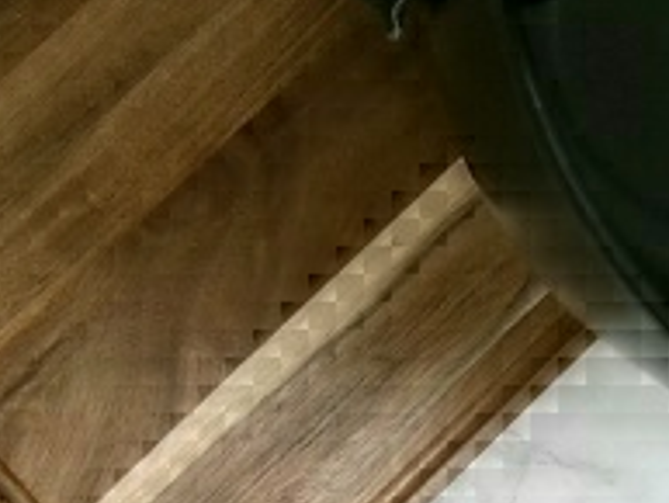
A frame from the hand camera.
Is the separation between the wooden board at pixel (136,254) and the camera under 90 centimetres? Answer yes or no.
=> yes
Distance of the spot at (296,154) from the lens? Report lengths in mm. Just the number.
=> 453
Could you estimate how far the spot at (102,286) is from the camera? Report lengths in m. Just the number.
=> 0.441
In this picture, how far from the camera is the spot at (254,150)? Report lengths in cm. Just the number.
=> 45.3
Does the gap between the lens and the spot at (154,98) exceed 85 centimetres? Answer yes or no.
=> no
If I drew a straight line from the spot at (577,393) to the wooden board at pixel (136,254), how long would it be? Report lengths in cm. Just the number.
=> 19.0
